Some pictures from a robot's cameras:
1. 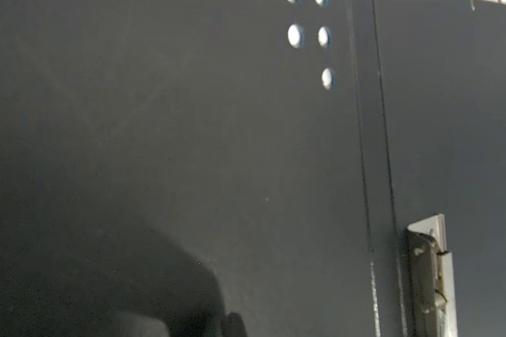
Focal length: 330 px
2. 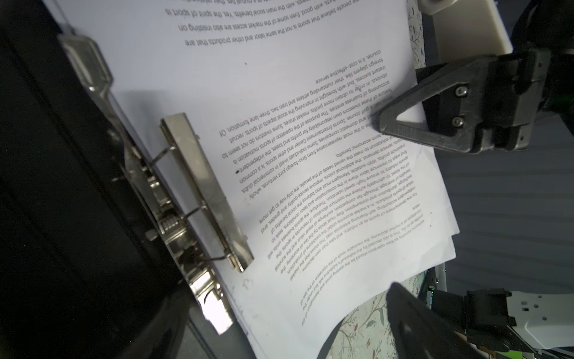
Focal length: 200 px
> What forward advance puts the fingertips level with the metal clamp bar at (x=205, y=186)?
About 1.5 cm.
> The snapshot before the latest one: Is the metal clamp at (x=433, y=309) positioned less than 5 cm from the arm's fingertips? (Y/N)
N
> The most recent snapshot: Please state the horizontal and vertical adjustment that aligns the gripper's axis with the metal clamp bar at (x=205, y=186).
It needs 3.4 cm to the left and 4.6 cm up.
